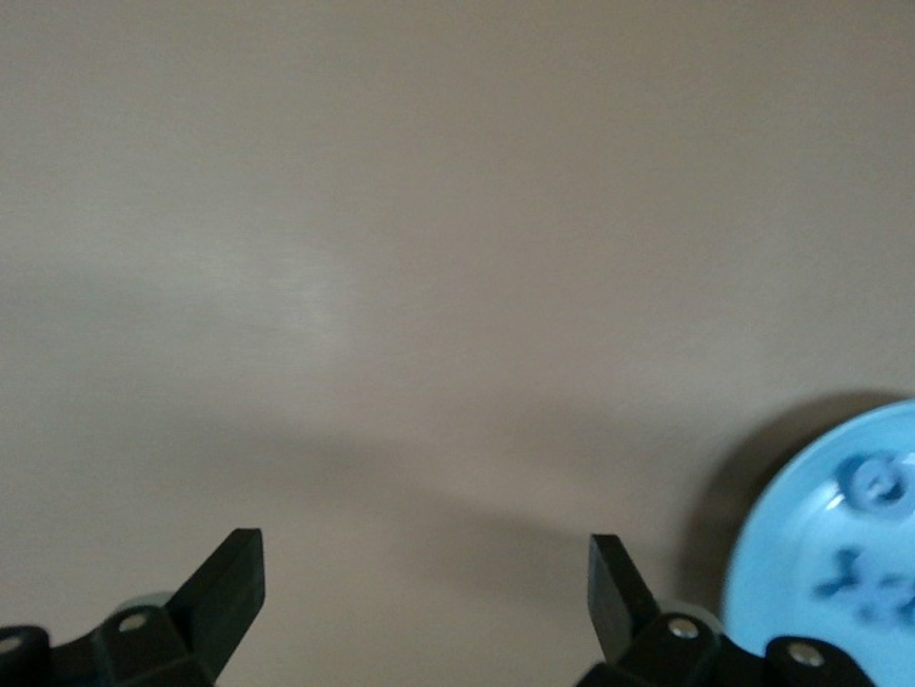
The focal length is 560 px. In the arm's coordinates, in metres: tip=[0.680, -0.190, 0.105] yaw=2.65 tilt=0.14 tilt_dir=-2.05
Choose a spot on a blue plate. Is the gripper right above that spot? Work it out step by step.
Blue plate: pixel (824, 554)
Spot straight below the gripper: (442, 489)
Gap right in the image ≈ 0.182 m
Gap up in the image ≈ -0.034 m
Image right, in the arm's axes = (cos(yaw), sin(yaw)) = (cos(2.65), sin(2.65)) = (-0.882, 0.472)
Image up, in the arm's axes = (-sin(yaw), cos(yaw)) = (-0.472, -0.882)
Move = gap right * image right + gap up * image up = 0.182 * (-0.882, 0.472) + (-0.034) * (-0.472, -0.882) = (-0.144, 0.116) m
New position = tip + move = (0.680, -0.190) + (-0.144, 0.116) = (0.536, -0.074) m
Length of the move = sqrt((-0.144)^2 + 0.116^2) = 0.185 m
Lined up (within 0.02 m)? 0.185 >= 0.02, so no
